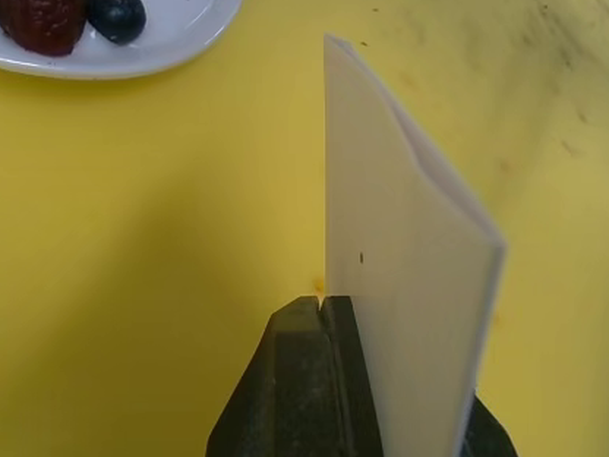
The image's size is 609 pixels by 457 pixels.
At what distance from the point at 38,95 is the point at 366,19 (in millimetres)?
123

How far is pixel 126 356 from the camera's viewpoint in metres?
0.11

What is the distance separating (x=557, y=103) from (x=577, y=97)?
0.069 ft

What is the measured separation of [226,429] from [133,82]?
10.3 centimetres

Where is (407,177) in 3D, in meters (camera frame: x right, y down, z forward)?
(0.011, -0.005, 0.062)

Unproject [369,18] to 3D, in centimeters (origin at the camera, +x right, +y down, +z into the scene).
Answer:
(2.3, -7.4, 21.1)

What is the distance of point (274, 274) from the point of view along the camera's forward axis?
0.440 feet

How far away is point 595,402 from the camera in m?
0.18

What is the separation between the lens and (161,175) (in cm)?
13.3

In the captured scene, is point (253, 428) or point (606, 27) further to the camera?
point (606, 27)

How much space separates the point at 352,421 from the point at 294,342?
0.044 feet

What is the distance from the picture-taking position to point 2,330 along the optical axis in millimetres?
100

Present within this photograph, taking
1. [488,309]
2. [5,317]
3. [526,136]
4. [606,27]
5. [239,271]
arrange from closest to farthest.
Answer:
[488,309]
[5,317]
[239,271]
[526,136]
[606,27]

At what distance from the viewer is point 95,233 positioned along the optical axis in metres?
0.12

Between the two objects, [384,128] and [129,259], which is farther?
[129,259]

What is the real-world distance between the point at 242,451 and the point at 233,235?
7.9cm

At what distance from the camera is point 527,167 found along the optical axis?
0.22 meters

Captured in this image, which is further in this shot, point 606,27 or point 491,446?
point 606,27

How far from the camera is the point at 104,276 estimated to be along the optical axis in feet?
0.37

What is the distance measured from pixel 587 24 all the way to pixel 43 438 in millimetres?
335

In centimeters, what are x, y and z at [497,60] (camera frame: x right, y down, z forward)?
(8.0, -7.0, 24.8)

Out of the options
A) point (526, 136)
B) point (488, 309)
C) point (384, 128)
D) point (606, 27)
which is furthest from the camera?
point (606, 27)

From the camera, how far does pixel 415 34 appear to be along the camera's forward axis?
0.22 meters
